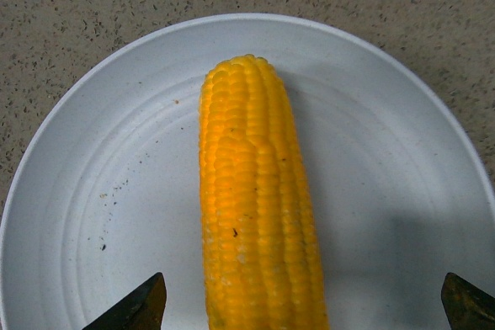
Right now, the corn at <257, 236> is 3cm from the gripper tips.
